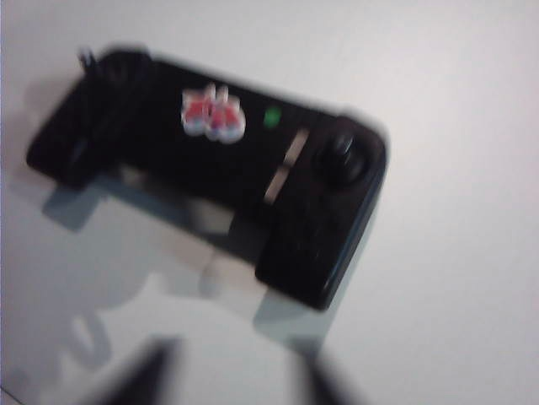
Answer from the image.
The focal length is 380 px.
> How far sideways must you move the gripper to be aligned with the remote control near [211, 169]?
0.030 metres to the left
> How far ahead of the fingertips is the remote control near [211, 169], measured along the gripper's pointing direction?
about 0.136 metres
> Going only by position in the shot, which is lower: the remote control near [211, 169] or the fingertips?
the fingertips
